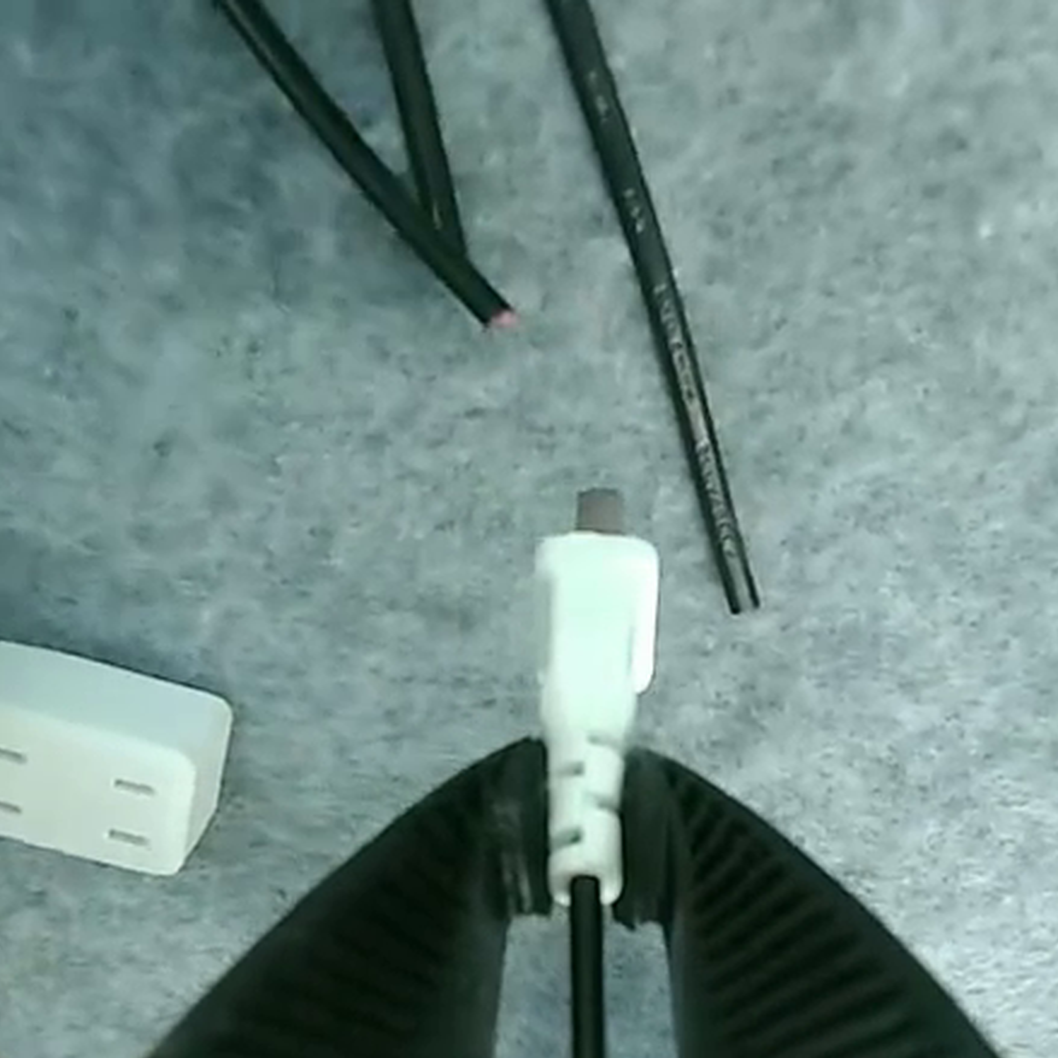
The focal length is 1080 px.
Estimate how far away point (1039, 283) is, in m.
0.165
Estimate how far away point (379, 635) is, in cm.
19.3
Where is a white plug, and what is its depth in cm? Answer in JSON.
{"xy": [49, 748], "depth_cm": 18.0}
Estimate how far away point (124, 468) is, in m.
0.177
